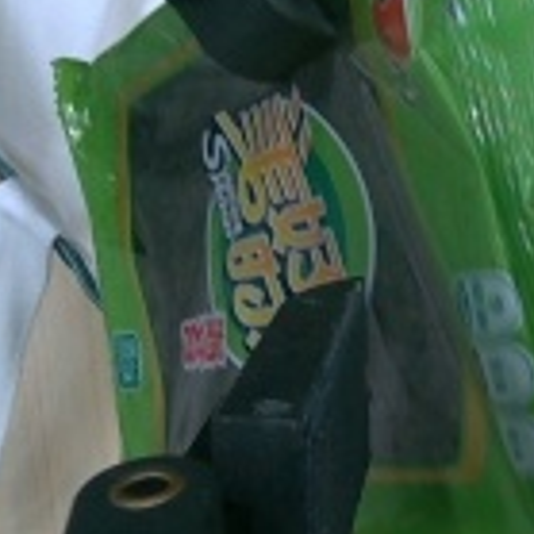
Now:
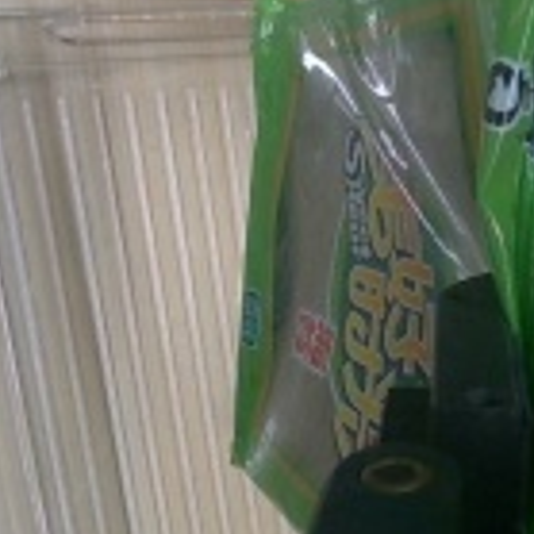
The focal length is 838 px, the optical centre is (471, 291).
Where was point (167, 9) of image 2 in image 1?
hidden
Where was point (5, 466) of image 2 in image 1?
out of view
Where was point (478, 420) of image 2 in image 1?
on the gripper
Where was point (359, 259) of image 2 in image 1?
moved
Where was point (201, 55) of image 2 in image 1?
hidden
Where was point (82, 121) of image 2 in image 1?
out of view
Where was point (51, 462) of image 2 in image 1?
out of view
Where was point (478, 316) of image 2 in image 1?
on the gripper
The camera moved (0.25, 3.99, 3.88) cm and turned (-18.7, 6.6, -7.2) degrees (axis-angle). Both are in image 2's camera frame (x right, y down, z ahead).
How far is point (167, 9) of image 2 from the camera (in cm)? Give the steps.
Same point in image 1: hidden, so can't triangulate
Estimated depth ≈ 28.2 cm
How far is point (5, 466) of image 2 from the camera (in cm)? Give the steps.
Same point in image 1: out of view, so can't triangulate
Estimated depth ≈ 27.8 cm
